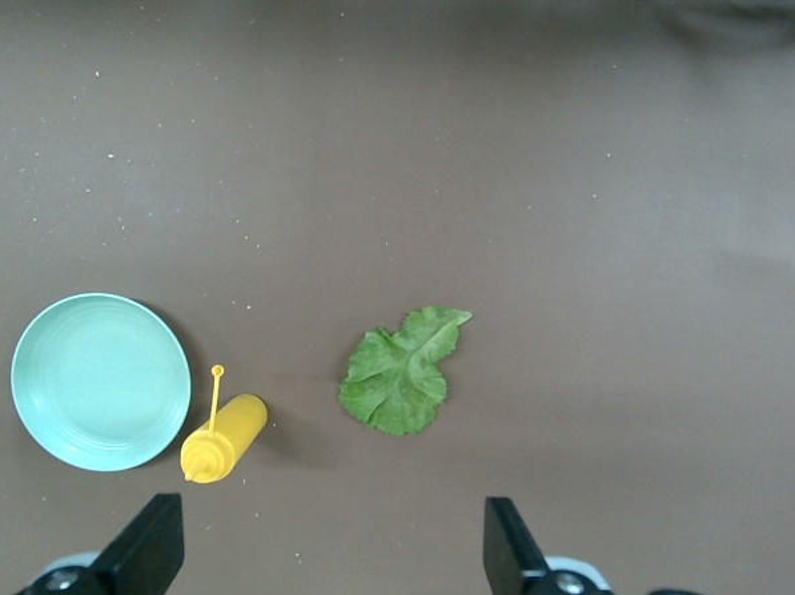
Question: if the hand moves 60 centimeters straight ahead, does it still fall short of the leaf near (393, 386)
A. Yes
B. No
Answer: B

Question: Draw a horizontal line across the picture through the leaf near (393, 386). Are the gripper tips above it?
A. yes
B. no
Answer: B

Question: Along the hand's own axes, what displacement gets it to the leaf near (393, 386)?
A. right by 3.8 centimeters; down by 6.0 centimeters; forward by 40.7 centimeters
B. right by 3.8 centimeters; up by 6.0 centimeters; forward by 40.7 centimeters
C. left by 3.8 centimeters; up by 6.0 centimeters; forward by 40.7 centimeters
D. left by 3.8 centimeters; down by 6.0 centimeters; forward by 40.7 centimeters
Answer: A

